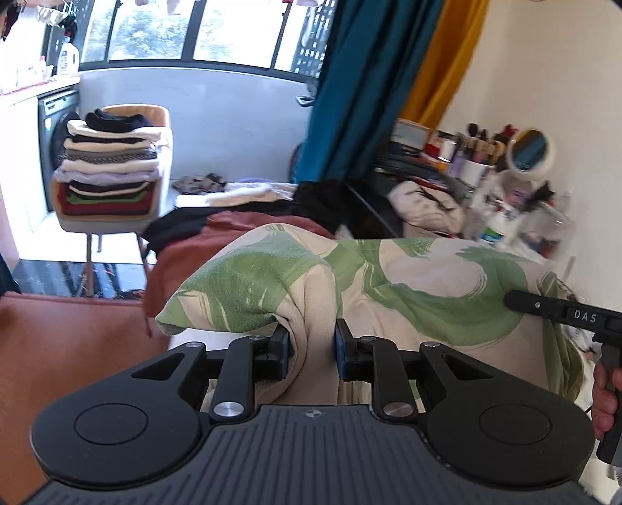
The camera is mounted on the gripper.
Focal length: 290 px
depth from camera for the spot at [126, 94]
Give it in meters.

1.74 meters.

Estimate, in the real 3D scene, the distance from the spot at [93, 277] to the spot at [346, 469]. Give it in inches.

64 inches.

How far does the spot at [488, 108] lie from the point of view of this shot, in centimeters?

100 centimeters.

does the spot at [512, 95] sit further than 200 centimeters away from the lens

No.

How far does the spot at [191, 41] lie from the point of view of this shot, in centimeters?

180 centimeters.

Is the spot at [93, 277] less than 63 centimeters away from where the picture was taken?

No.

